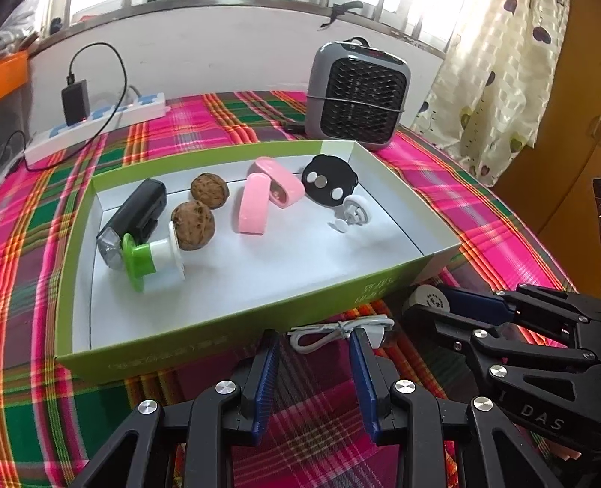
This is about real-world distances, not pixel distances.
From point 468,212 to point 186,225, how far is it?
0.293 metres

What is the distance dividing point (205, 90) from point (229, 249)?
46.7 cm

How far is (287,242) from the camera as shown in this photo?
179 mm

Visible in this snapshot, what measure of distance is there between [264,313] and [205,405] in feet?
0.155

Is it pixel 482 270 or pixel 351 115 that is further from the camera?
pixel 351 115

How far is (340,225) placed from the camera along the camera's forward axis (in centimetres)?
20.0

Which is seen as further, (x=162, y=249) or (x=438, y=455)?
(x=162, y=249)

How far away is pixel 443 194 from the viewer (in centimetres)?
28.0

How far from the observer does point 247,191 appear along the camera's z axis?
6.83 inches

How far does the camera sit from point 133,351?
0.084 meters

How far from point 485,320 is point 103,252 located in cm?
23.9

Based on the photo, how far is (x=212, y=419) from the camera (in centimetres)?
5.8

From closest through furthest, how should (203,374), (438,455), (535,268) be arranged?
1. (438,455)
2. (203,374)
3. (535,268)

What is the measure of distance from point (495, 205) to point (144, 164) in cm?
42.4

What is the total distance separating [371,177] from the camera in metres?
0.232

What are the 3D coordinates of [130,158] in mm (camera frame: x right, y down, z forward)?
(-186, -97, 235)

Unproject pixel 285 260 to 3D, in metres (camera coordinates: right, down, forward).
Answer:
(-0.010, 0.010, 0.168)

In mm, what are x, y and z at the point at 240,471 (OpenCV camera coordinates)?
(-28, 97, 81)

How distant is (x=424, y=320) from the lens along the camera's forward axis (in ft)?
0.427

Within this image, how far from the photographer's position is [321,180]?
203 millimetres

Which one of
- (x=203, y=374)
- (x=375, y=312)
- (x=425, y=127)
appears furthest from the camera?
(x=425, y=127)

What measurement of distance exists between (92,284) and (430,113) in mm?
865

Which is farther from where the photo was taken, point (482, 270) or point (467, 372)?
point (482, 270)
